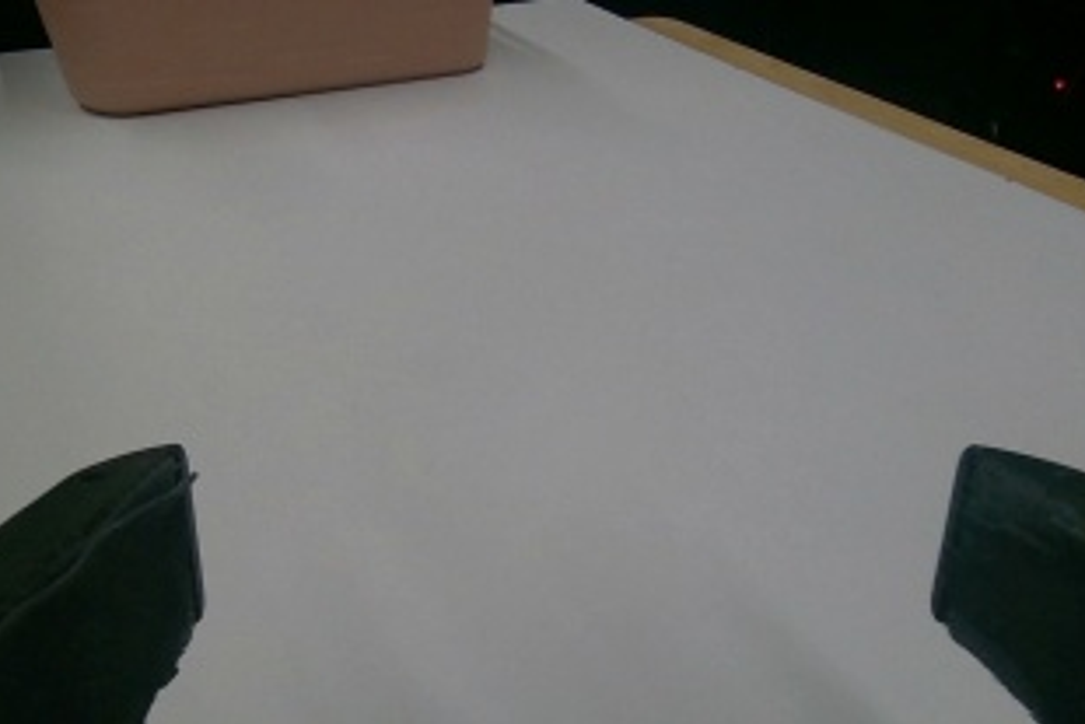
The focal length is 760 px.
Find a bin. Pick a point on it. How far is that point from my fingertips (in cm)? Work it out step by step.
Where the fingertips would meet: pixel (559, 464), depth ≈ 11.2 cm
Bin: pixel (267, 43), depth ≈ 41.1 cm
Forward = object depth − fingertip depth = 41.1 − 11.2 = 29.9 cm
Right of the fingertips ≈ -13.5 cm
Down from the fingertips ≈ -21.1 cm
Straight-line distance = √(forward² + right² + down²) = √(29.9² + (-13.5)² + (-21.1)²) = 39.0 cm
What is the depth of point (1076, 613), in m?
0.073
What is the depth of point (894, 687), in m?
0.166
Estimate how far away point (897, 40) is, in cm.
144.4
